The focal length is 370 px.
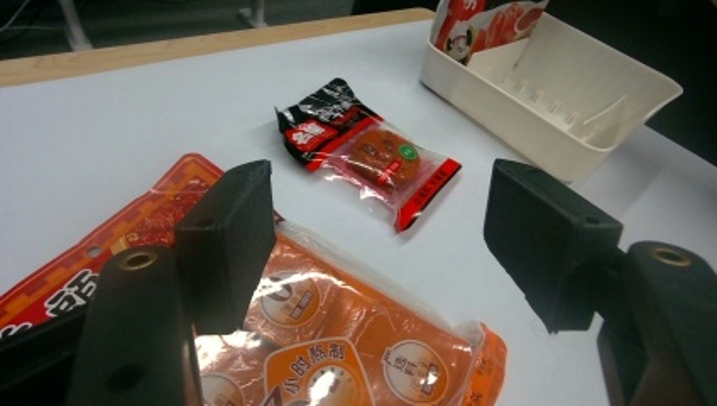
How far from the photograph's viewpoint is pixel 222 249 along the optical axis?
73mm

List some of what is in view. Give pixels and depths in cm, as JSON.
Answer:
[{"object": "bin", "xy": [548, 93], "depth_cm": 45.3}, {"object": "pouch", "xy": [481, 22], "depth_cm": 39.3}, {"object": "large orange packet", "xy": [355, 339], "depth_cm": 20.3}]

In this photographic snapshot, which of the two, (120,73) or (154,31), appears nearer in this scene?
(120,73)

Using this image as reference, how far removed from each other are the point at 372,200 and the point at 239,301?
224mm

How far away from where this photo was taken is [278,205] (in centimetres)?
27.6

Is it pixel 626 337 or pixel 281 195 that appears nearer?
pixel 626 337

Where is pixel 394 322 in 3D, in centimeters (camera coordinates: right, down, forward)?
(2.2, 7.0, 21.6)

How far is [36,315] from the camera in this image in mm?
186

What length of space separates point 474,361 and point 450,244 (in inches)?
3.73

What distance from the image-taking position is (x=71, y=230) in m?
0.227

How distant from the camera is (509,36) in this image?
1.387 ft

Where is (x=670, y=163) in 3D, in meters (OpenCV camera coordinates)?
(0.386, -0.050, 0.449)

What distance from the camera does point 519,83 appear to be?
471 millimetres

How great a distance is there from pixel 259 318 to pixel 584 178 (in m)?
0.361

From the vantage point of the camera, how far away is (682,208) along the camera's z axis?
1.280 ft

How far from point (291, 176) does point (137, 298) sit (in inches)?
9.46

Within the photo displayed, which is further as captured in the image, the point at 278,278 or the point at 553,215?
the point at 278,278

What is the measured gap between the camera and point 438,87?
42.1 centimetres
